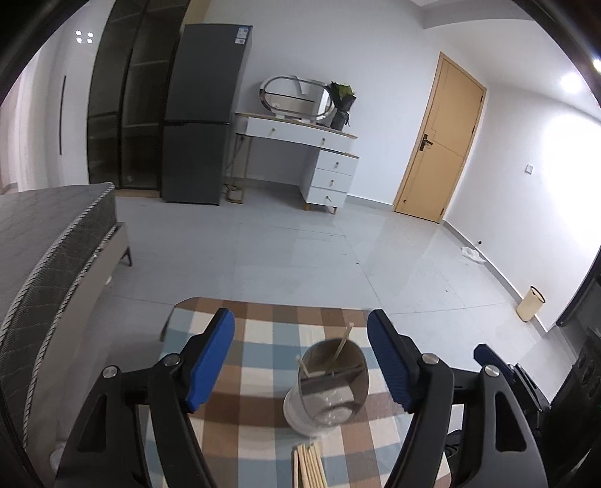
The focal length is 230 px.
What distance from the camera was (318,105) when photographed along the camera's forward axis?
1.730m

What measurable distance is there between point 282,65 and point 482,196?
2627 millimetres

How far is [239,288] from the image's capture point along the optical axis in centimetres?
105.8

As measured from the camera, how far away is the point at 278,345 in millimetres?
478

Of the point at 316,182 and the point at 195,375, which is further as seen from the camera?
the point at 316,182

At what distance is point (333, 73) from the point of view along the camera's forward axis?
62.22 inches

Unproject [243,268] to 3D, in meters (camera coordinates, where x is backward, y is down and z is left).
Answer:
(-1.186, 0.064, 0.293)

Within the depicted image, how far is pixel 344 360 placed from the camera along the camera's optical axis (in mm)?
324

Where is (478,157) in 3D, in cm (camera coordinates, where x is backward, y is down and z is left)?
(-208.6, -125.8, -227.6)

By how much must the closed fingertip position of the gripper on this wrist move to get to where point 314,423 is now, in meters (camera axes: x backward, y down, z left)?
(-0.141, 0.208, -0.022)

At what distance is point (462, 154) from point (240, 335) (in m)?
3.158

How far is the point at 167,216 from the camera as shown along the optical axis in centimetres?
140.5

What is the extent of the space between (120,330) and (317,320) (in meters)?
0.771

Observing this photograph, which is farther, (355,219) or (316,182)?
(355,219)

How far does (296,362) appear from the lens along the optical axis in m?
0.453

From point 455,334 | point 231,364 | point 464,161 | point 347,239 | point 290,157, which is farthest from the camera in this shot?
point 464,161

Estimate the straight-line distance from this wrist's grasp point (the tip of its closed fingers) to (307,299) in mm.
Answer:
996

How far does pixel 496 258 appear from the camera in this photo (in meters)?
1.925

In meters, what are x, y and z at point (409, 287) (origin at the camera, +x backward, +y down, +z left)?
(-1.381, 0.207, -0.715)

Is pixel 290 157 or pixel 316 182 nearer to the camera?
pixel 316 182

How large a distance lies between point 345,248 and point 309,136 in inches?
33.50

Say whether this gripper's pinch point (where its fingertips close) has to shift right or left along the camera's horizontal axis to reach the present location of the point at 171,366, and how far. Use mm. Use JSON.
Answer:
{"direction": "left", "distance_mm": 49}

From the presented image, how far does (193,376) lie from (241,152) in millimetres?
2104

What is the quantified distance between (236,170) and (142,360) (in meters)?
1.771

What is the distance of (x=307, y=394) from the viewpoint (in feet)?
0.972

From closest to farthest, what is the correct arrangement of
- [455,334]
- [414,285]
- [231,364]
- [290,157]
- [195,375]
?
[195,375]
[231,364]
[455,334]
[414,285]
[290,157]

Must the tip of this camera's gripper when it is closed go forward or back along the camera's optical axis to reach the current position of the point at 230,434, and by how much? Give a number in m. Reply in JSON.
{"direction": "forward", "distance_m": 0.164}
